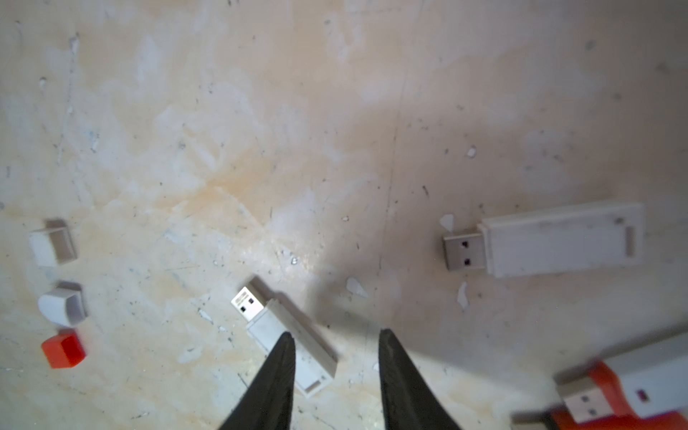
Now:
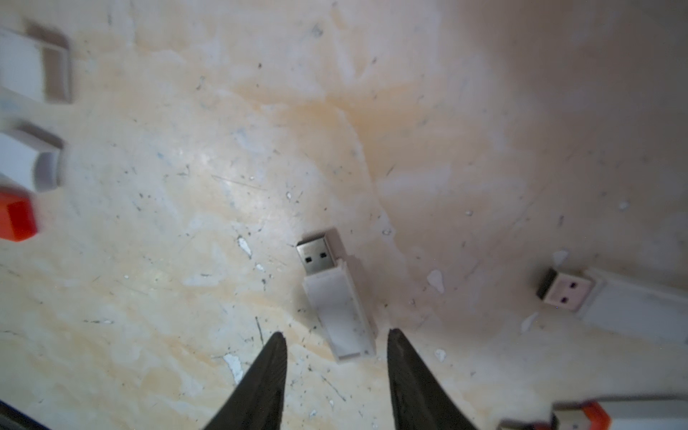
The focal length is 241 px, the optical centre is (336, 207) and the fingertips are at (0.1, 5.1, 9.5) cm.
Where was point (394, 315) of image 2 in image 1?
[339, 333]
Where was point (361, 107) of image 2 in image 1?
[229, 178]
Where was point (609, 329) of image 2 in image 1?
[531, 273]
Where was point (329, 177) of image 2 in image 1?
[234, 237]
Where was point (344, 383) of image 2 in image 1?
[335, 417]
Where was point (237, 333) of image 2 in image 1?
[231, 394]
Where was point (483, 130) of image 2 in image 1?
[318, 152]
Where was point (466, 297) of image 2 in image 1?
[390, 293]
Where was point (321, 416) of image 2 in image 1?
out of view
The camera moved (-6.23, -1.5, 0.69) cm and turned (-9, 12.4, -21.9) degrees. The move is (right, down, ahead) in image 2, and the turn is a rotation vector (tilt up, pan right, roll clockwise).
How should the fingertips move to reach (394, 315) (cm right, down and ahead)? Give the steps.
Same point in image 1: (339, 333)
Lens distortion: small
Corrected for the turn = (339, 333) rotated by (9, -12.4, 21.9) degrees = (249, 275)
Disparity in x = 249 - 394 = -145 px
Pixels from centre = 249 - 336 = -87 px
Depth = (focal length * move right - pixels from centre * move ahead) / disparity = (241 * (-6.23) - (-87) * 0.69) / (-145) = (-1501.43 - (-60.03)) / (-145) = -1441.4 / (-145) = 9.9 cm
Right of the camera ≈ 2.4 cm
Down from the camera ≈ 4.1 cm
From the fingertips = (right, down, depth) - fingertips = (2.4, 4.1, 9.9) - (0.1, 5.1, 9.5) = (2.3, -1.0, 0.4) cm
If I closed now, would that point be between the fingertips? maybe
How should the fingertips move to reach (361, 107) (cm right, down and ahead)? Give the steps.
Same point in image 1: (229, 178)
Lens distortion: small
Corrected for the turn = (229, 178) rotated by (9, -12.4, 21.9) degrees = (184, 76)
Disparity in x = 184 - 361 = -177 px
Pixels from centre = 184 - 336 = -152 px
Depth = (focal length * move right - pixels from centre * move ahead) / disparity = (241 * (-6.23) - (-152) * 0.69) / (-177) = (-1501.43 - (-104.88)) / (-177) = -1396.55 / (-177) = 7.9 cm
Right of the camera ≈ 0.8 cm
Down from the camera ≈ -3.1 cm
From the fingertips = (right, down, depth) - fingertips = (0.8, -3.1, 7.9) - (0.1, 5.1, 9.5) = (0.7, -8.2, -1.6) cm
If I closed now, would that point be between the fingertips? no
